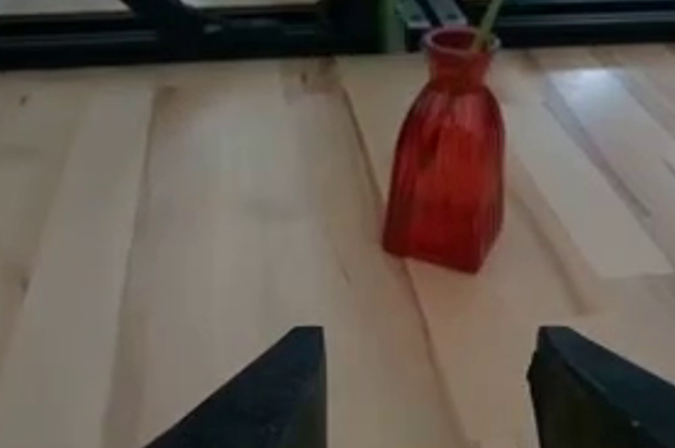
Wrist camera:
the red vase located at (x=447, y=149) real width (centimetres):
5
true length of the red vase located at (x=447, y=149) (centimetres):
11
